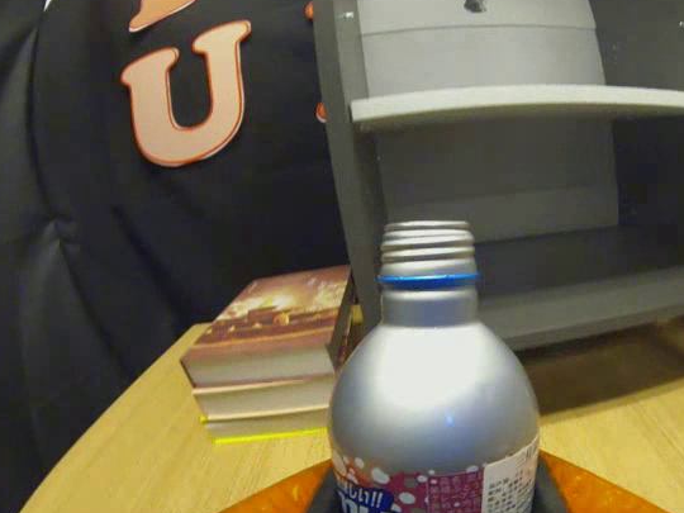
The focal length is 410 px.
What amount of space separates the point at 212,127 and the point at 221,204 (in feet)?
0.59

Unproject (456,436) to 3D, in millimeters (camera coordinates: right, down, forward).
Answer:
(26, 49, 85)

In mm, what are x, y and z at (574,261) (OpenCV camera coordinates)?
(254, 3, 394)

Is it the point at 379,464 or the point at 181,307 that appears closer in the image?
the point at 379,464

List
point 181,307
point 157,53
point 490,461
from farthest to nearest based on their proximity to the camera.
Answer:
point 181,307
point 157,53
point 490,461

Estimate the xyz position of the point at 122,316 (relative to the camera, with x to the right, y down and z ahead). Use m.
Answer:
(-0.562, 0.153, 0.905)

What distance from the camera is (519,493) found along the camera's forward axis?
0.290 ft

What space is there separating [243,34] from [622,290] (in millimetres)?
831

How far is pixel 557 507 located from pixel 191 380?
41.4 cm

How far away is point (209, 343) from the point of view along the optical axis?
1.432 feet

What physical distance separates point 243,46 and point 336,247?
0.51m

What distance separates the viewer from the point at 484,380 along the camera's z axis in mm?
93

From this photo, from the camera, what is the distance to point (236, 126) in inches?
29.62

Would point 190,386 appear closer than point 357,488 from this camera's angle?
No

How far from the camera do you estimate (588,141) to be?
1.586ft

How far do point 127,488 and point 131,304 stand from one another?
0.66 metres

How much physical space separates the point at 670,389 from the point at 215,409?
508mm

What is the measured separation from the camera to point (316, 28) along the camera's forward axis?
25.3 cm

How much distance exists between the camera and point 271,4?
68.7 centimetres

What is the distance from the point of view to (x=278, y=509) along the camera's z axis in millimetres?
101

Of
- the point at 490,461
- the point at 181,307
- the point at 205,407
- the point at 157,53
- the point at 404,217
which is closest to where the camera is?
the point at 490,461

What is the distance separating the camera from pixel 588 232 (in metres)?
0.48
